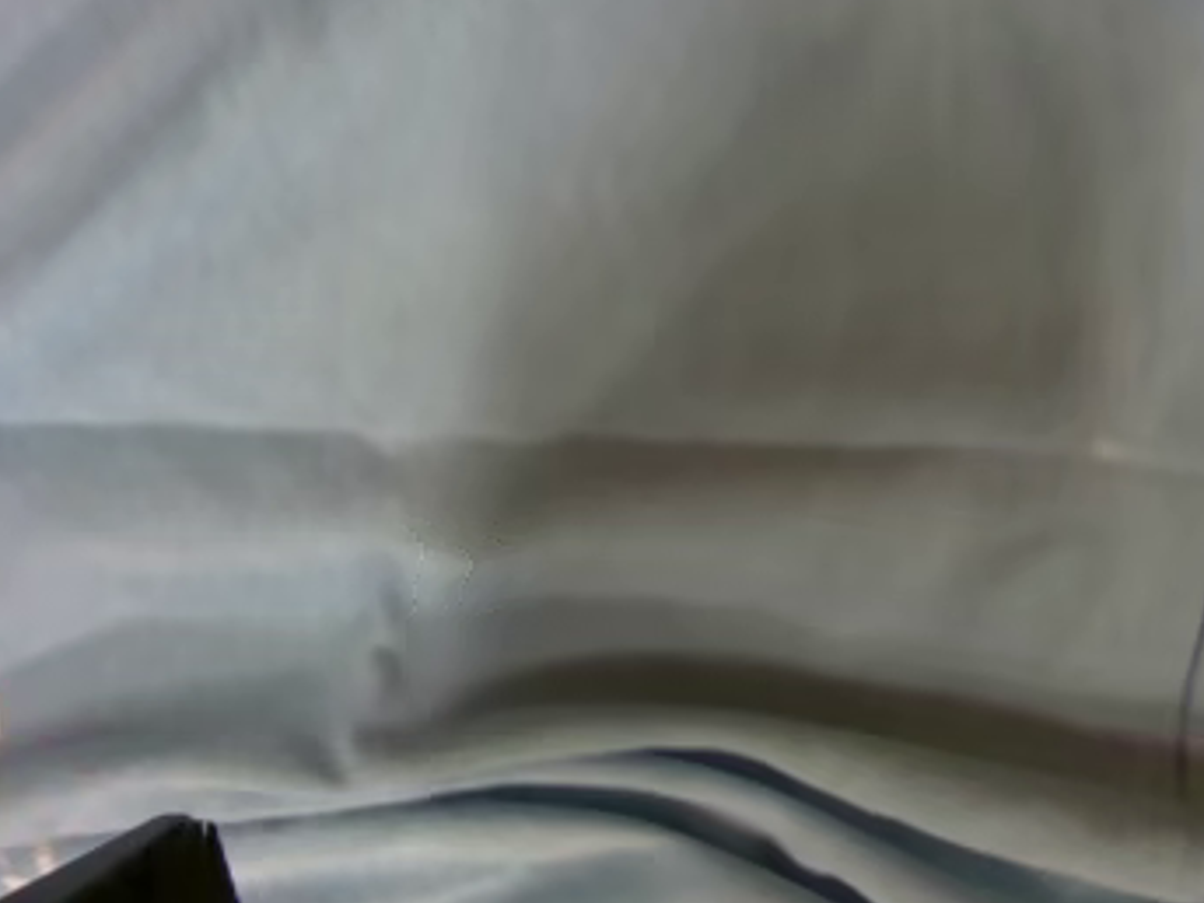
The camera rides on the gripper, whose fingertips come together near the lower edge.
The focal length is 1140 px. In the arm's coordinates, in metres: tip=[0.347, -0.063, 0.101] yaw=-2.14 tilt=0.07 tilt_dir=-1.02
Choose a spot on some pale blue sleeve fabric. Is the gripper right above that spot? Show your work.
Pale blue sleeve fabric: at (505, 344)
Going straight down, the gripper lands at: (742, 436)
Offset right in the picture ~ -0.040 m
Offset up in the picture ~ 0.016 m
Picture right, in the arm's axes = (cos(yaw), sin(yaw)) = (cos(-2.14), sin(-2.14)) = (-0.539, -0.842)
Picture up, in the arm's axes = (-sin(yaw), cos(yaw)) = (0.842, -0.539)
Move = offset right * picture right + offset up * picture up = -0.040 * (-0.539, -0.842) + 0.016 * (0.842, -0.539) = (0.035, 0.025) m
New position = tip + move = (0.347, -0.063) + (0.035, 0.025) = (0.382, -0.038) m
Length of the move = sqrt(0.035**2 + 0.025**2) = 0.043 m
Lined up (within 0.02 m)? 0.043 >= 0.02, so no
